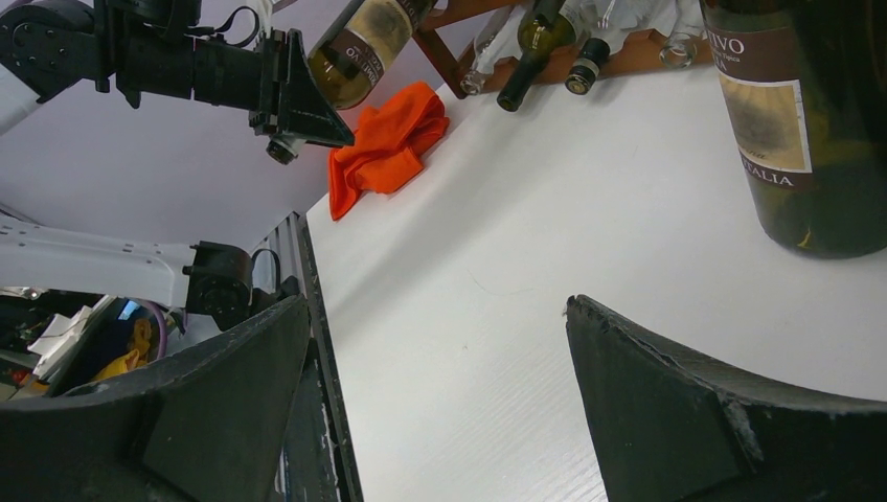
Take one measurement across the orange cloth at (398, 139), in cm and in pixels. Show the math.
Real size ≈ 21.6 cm
Endpoints: (328, 176), (445, 116)
Size in pixels = √((445 - 328)² + (176 - 116)²) = 131 px
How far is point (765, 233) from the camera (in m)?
0.305
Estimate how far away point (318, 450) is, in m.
0.444
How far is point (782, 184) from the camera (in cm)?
24.1
